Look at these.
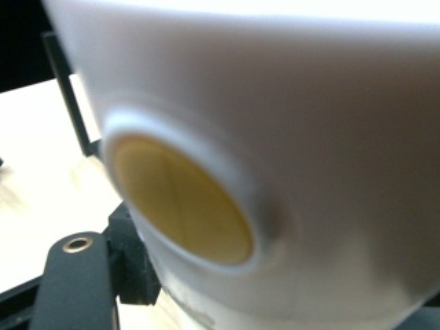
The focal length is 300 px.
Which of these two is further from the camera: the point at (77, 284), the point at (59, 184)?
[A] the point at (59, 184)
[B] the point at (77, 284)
A
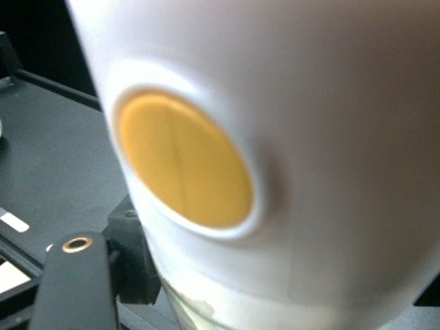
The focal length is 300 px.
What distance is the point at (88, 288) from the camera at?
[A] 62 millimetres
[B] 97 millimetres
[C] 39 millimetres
A
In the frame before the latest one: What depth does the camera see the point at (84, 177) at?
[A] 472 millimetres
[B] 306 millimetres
B
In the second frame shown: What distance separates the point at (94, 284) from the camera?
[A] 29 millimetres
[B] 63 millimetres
B
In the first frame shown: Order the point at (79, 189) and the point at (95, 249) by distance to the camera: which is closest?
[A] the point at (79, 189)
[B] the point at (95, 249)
B
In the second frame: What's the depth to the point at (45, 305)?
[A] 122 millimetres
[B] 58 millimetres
B
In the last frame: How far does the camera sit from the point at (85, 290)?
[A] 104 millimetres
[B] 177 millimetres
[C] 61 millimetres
C
